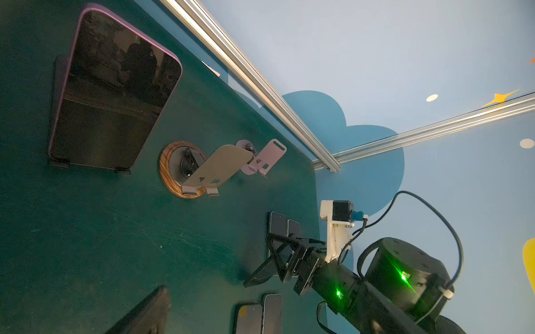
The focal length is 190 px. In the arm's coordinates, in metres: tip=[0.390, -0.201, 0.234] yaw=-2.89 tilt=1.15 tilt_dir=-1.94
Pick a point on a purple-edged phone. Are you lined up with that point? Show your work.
Purple-edged phone: at (116, 95)
Where the gripper would land, going straight down: (112, 278)
Gap right in the picture ~ -0.062 m, after correcting for the viewing angle (in raw pixels, the point is right of the landing spot)
Gap up in the picture ~ 0.142 m
Picture right, in the arm's axes = (cos(yaw), sin(yaw)) = (cos(-2.89), sin(-2.89)) = (-0.969, -0.249)
Picture up, in the arm's axes = (-sin(yaw), cos(yaw)) = (0.249, -0.969)
Move = gap right * picture right + gap up * picture up = -0.062 * (-0.969, -0.249) + 0.142 * (0.249, -0.969) = (0.095, -0.122) m
New position = tip + move = (0.390, -0.201) + (0.095, -0.122) = (0.485, -0.323) m
Length of the move = sqrt(0.095**2 + (-0.122)**2) = 0.155 m
Lined up (within 0.02 m)? 0.155 >= 0.02, so no
